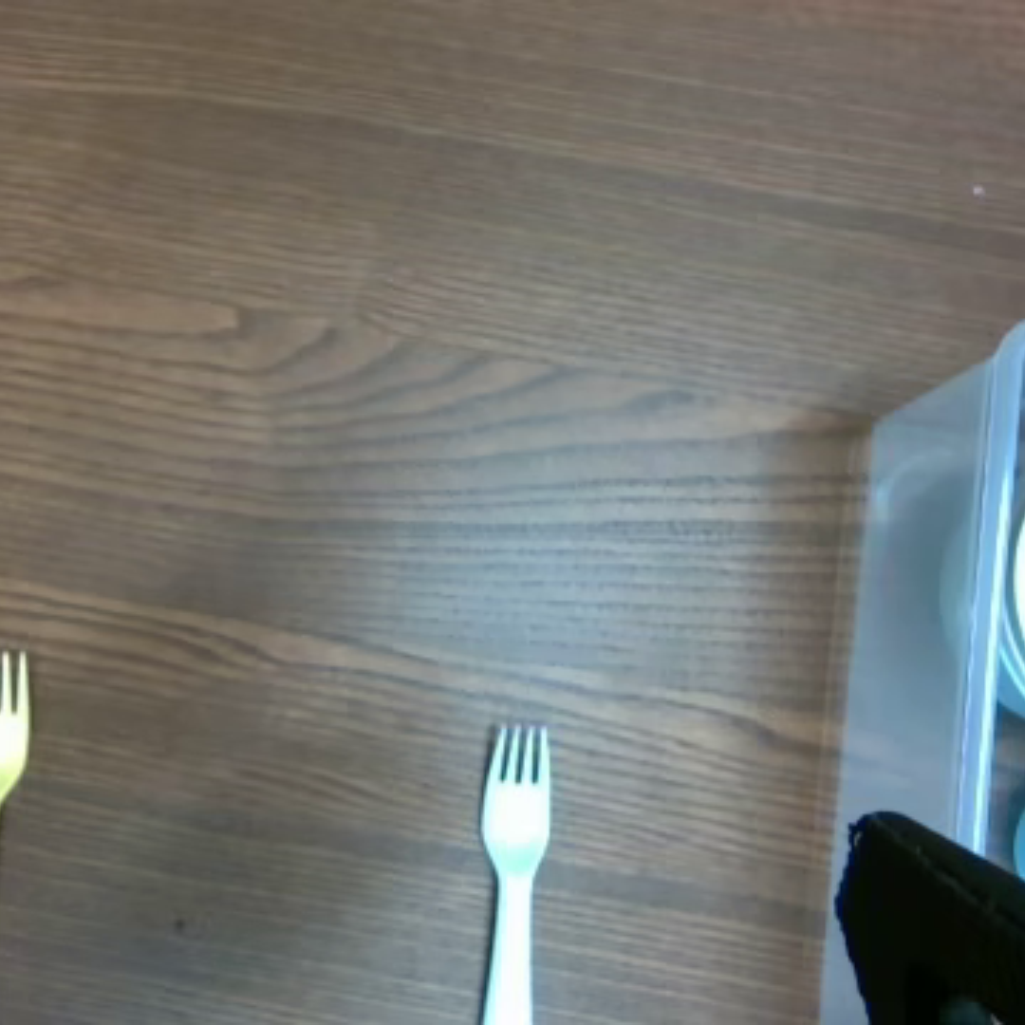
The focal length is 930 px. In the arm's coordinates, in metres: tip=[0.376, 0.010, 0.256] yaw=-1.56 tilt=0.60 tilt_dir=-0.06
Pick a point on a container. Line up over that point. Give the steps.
Container: at (946, 758)
Going straight down, the gripper lands at: (359, 697)
Error right in the image ≈ 0.178 m
Error up in the image ≈ -0.012 m
Image right, in the arm's axes = (cos(yaw), sin(yaw)) = (cos(-1.56), sin(-1.56)) = (0.011, -1.000)
Image up, in the arm's axes = (-sin(yaw), cos(yaw)) = (1.000, 0.011)
Move = error right × image right + error up × image up = 0.178 × (0.011, -1.000) + (-0.012) × (1.000, 0.011) = (-0.010, -0.178) m
Target = tip + move = (0.376, 0.010) + (-0.010, -0.178) = (0.366, -0.168) m
Distance to move = √((-0.010)² + (-0.178)²) = 0.178 m
Lined up already (within 0.02 m)? 0.178 ≥ 0.02, so no
